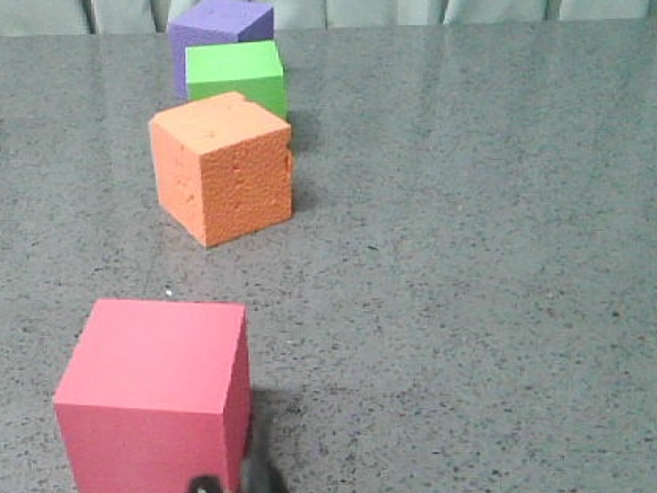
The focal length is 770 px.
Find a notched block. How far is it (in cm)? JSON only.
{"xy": [219, 149], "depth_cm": 41.4}
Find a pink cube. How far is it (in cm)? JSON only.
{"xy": [153, 401], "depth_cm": 27.1}
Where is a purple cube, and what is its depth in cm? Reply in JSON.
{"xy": [219, 21], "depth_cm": 57.2}
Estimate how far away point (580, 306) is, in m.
0.387
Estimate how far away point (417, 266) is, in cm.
42.2
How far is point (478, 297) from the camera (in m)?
0.397
